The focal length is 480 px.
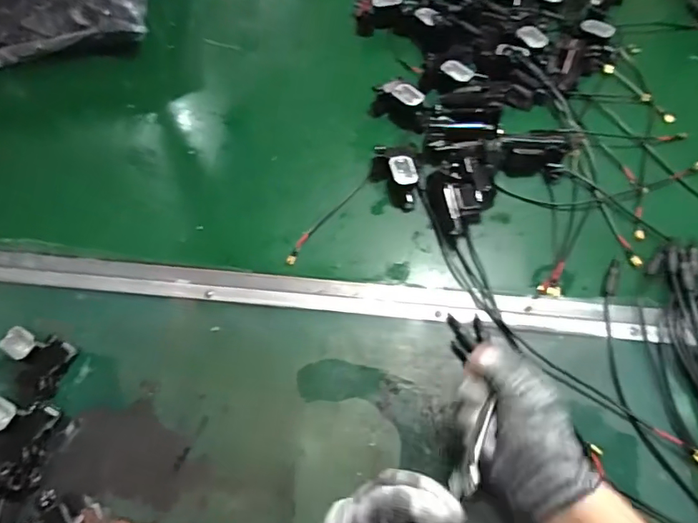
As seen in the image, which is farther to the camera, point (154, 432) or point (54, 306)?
point (54, 306)

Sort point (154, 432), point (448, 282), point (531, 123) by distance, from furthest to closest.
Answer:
point (531, 123)
point (448, 282)
point (154, 432)

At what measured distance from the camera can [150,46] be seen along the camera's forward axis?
797mm

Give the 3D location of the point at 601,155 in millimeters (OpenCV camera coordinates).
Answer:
(320, -135, 609)

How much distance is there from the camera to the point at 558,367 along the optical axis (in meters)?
0.484

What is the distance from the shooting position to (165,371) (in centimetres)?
50.4

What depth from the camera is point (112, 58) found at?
2.599 ft

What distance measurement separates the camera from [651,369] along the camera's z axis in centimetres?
47.9

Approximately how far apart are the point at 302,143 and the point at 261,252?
17.5 centimetres

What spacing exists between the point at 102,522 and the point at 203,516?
100 mm

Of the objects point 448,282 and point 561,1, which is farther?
point 561,1

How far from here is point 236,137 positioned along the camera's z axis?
2.208 feet

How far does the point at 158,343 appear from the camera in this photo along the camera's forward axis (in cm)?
52.0

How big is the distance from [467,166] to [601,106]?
10.15 inches

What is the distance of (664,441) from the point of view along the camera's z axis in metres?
0.445

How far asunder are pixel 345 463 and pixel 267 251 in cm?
25.5

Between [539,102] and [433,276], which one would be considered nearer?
[433,276]

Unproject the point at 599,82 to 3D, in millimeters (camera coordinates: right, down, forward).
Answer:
(354, -253, 676)

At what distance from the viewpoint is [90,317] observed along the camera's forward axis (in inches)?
21.46

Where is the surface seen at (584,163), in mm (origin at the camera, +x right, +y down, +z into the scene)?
(297, -123, 604)

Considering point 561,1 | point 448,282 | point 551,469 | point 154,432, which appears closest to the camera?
point 551,469

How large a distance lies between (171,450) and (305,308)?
0.646ft

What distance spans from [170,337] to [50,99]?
54.5 centimetres
